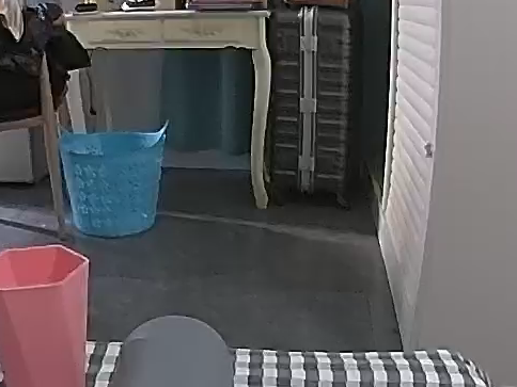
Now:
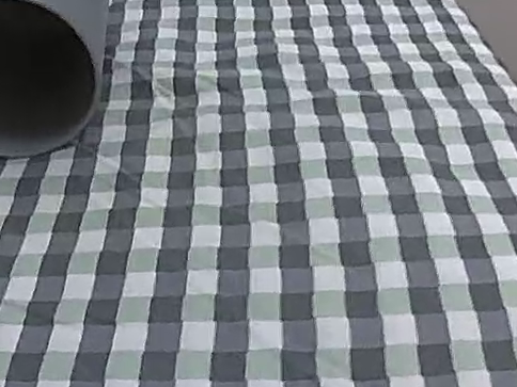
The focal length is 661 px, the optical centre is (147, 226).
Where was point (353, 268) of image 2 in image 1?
out of view
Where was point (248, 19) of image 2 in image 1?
out of view
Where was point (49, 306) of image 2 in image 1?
out of view
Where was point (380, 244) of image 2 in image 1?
out of view
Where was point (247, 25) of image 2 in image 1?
out of view
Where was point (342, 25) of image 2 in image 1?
out of view
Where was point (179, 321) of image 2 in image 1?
out of view
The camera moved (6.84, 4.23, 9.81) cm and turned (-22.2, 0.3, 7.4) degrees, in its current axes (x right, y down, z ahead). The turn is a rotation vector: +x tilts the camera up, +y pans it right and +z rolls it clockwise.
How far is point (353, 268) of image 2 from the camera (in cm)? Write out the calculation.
Same point in image 1: out of view, so can't triangulate
Estimated depth: about 19.2 cm
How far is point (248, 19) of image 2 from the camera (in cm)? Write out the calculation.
Same point in image 1: out of view, so can't triangulate
Estimated depth: about 31.8 cm
